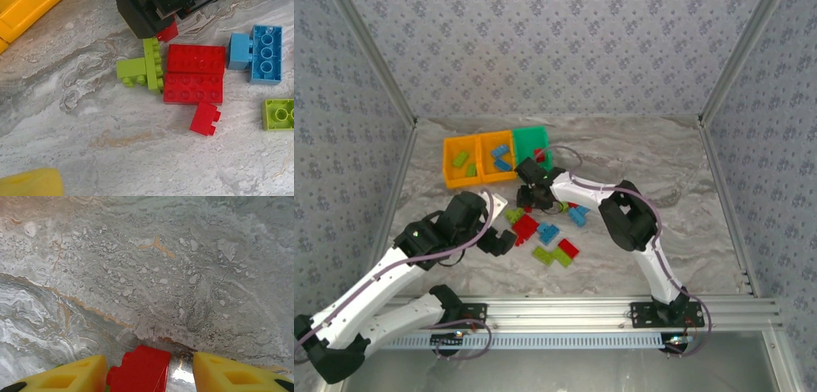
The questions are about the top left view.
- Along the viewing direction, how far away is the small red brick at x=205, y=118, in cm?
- 26.0 centimeters
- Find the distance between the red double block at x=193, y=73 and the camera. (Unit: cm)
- 28.5 centimeters
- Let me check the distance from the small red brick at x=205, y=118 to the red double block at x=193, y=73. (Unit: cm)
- 5.3 centimeters
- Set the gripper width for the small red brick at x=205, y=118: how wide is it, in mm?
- 21 millimeters
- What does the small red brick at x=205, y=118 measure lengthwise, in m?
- 0.032 meters
